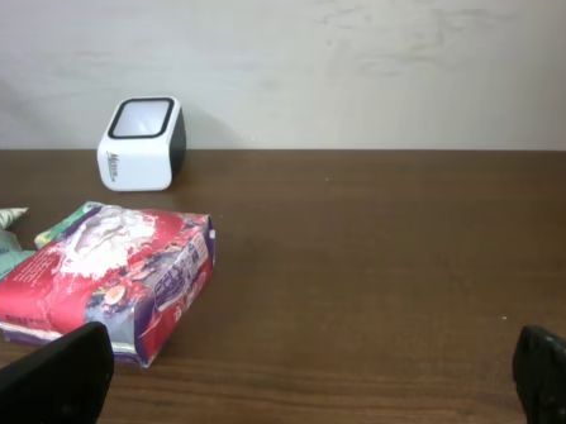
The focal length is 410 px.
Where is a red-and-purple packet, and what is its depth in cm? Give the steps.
Position in the image: (120, 271)
Opposite edges: (24, 261), (197, 295)
Size in the image = √((197 - 24)² + (295 - 261)²) = 176 px
True size ≈ 13.0 cm
Distance = focal length · true size / size in the image = 410 · 13.0 / 176 = 30.3 cm
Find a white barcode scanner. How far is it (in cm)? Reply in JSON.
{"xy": [143, 143], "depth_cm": 50.3}
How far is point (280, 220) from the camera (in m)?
0.459
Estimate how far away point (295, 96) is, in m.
0.598
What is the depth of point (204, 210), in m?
0.482
